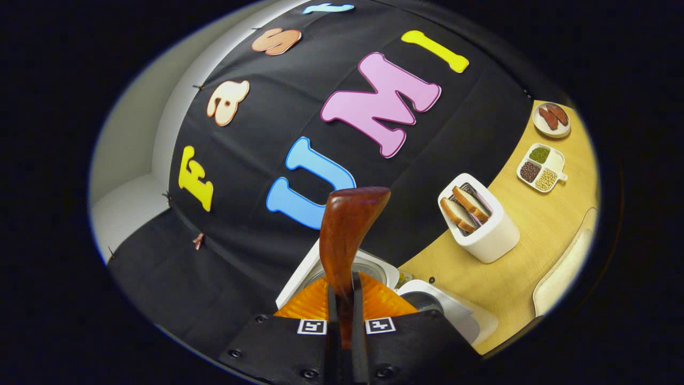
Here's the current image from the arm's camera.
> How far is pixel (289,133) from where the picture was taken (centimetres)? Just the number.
54.4
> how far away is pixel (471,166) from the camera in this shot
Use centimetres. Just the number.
48.7
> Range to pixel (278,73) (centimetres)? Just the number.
45.6
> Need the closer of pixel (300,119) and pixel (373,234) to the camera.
pixel (300,119)
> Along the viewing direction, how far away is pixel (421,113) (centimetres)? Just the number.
45.8
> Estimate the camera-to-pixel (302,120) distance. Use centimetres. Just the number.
52.1
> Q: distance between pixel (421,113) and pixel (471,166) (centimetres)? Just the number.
28.2
